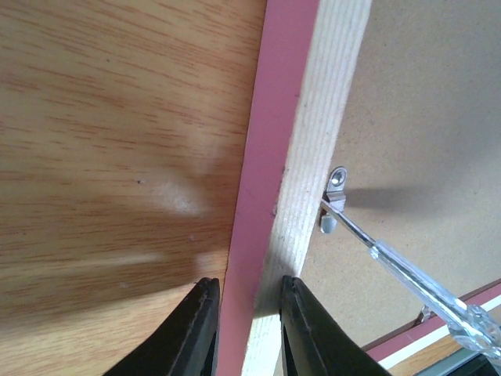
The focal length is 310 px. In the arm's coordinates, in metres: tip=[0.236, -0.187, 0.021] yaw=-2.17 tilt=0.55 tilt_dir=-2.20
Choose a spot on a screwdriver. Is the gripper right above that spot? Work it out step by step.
Screwdriver: pixel (472, 327)
Spot straight below the gripper: (250, 294)
Error right in the image ≈ 0.055 m
Error up in the image ≈ -0.007 m
Image right, in the arm's axes = (cos(yaw), sin(yaw)) = (cos(-2.17), sin(-2.17)) = (-0.564, -0.826)
Image up, in the arm's axes = (-sin(yaw), cos(yaw)) = (0.826, -0.564)
Move = error right × image right + error up × image up = 0.055 × (-0.564, -0.826) + (-0.007) × (0.826, -0.564) = (-0.037, -0.041) m
Goal = tip + move = (0.236, -0.187) + (-0.037, -0.041) = (0.199, -0.228) m
Distance to move = √((-0.037)² + (-0.041)²) = 0.055 m
Lined up (within 0.02 m)? 0.055 ≥ 0.02, so no
